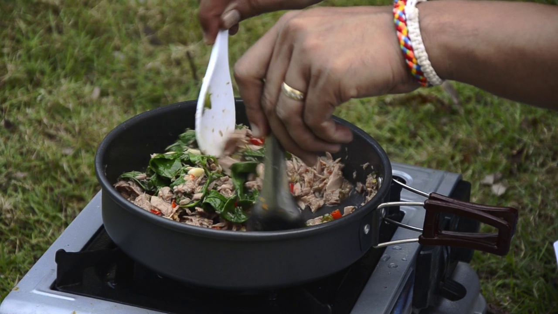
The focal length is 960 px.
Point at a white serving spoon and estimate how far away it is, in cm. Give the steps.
Pixel: (215, 101)
Opposite edges: (211, 153), (222, 31)
Apparent size = sqrt((222 - 211)**2 + (153 - 31)**2) = 122 px
Actual size ~ 10.2 cm
Depth = focal length * actual size / apparent size = 960 * 10.2 / 122 = 80.3 cm
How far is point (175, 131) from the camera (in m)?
0.83
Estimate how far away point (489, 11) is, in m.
0.62
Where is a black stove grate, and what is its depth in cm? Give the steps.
Pixel: (191, 299)
Opposite edges: (54, 282), (364, 285)
Apparent size = sqrt((364 - 54)**2 + (285 - 282)**2) = 310 px
Actual size ~ 23.1 cm
Depth = focal length * actual size / apparent size = 960 * 23.1 / 310 = 71.5 cm
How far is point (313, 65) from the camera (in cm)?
60.0
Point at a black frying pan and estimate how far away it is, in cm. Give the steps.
Pixel: (259, 247)
Opposite edges: (105, 200), (510, 240)
Apparent size = sqrt((510 - 105)**2 + (240 - 200)**2) = 407 px
Actual size ~ 28.4 cm
Depth = focal length * actual size / apparent size = 960 * 28.4 / 407 = 67.0 cm
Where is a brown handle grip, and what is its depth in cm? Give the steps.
Pixel: (474, 213)
Opposite edges: (424, 218), (514, 232)
Apparent size = sqrt((514 - 424)**2 + (232 - 218)**2) = 91 px
Actual size ~ 6.4 cm
Depth = focal length * actual size / apparent size = 960 * 6.4 / 91 = 67.5 cm
